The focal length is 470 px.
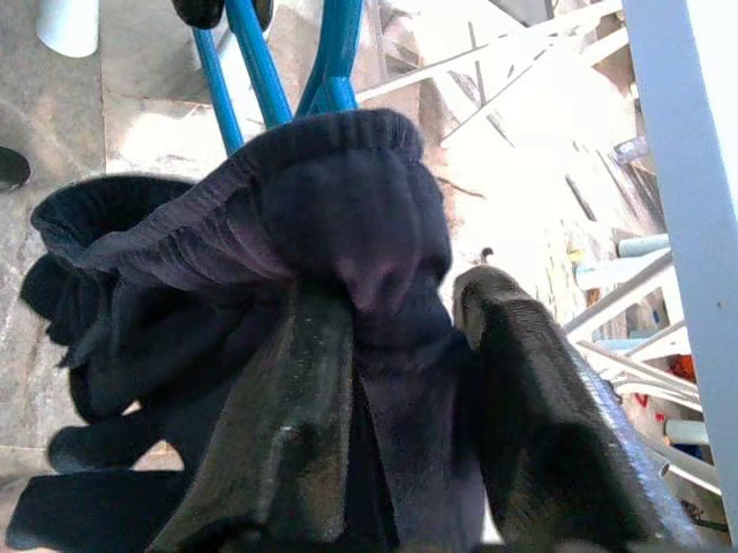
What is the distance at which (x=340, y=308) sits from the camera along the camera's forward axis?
7.6cm

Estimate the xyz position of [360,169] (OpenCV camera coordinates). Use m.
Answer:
(-0.001, -0.016, 0.074)

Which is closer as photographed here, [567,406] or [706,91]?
[567,406]

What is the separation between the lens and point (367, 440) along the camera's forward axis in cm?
8.4

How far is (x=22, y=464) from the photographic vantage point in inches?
25.73

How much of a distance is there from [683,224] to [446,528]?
1.013 ft

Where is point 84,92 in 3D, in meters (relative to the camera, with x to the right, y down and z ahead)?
(-0.477, -0.305, 0.786)

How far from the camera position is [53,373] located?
0.69 meters

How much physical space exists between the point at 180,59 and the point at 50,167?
32.2 cm

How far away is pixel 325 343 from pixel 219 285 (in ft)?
0.19

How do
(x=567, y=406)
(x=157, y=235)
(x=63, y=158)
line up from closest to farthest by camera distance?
(x=567, y=406), (x=157, y=235), (x=63, y=158)

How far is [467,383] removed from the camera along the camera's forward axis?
8.4cm

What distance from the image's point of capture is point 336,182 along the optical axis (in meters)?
0.07

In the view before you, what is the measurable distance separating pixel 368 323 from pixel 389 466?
27mm

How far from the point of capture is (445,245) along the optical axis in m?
0.08

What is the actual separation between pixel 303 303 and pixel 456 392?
3.2 centimetres

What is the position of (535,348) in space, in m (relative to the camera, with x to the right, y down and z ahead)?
(0.024, 0.011, 0.067)

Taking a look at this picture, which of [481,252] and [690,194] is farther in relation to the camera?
[481,252]

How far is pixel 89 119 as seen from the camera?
78.1 centimetres

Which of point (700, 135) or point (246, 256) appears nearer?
point (246, 256)

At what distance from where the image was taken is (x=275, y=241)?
3.18 inches

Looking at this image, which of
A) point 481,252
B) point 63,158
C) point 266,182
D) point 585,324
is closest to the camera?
point 266,182
